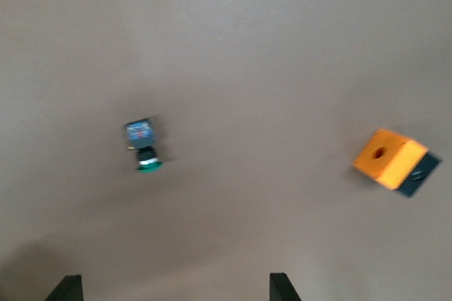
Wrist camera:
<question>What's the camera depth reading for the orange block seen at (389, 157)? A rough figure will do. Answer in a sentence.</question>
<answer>The orange block seen at (389, 157) sits about 0.46 metres away.</answer>
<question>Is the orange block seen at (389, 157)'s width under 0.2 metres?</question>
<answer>Yes</answer>
